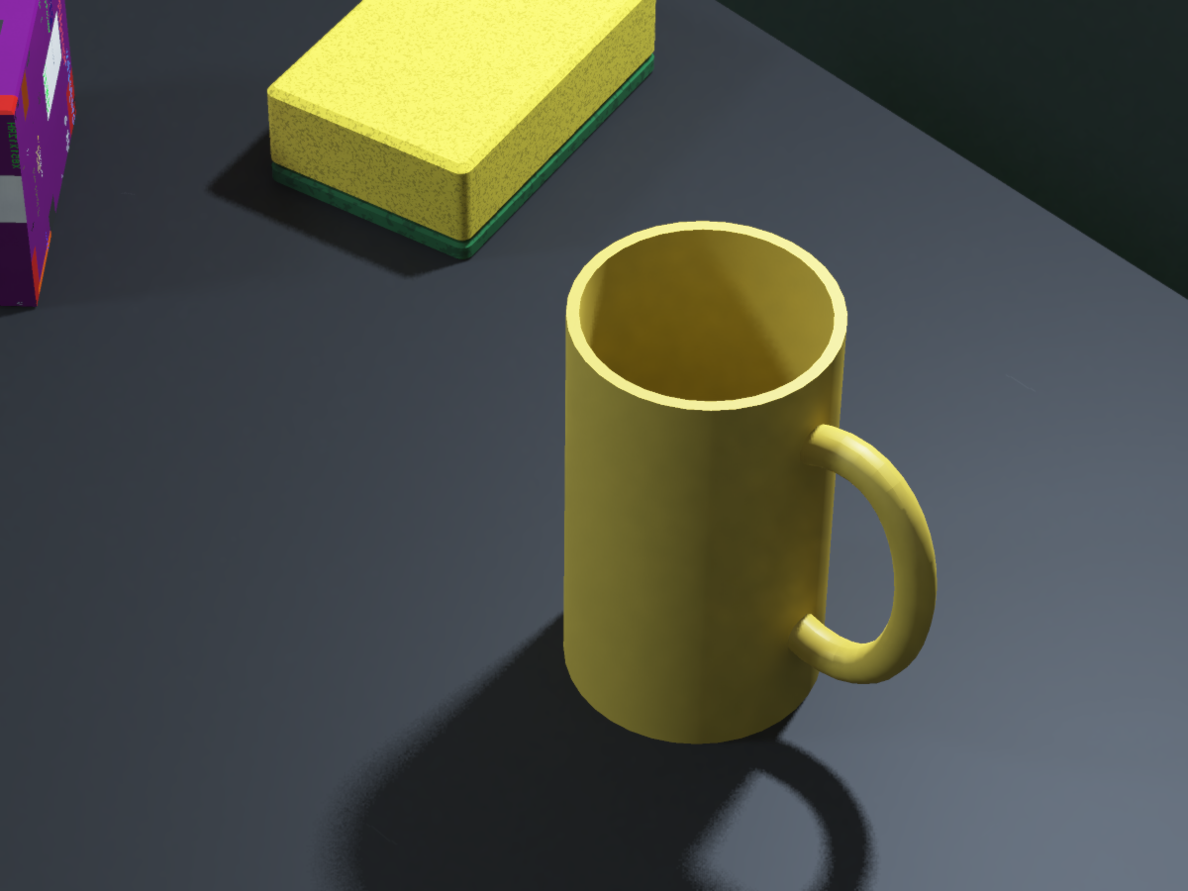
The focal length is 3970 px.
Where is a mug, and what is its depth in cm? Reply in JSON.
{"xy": [717, 486], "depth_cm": 92.2}
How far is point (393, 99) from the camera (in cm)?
110.9
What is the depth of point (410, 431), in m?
1.063
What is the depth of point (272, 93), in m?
1.113
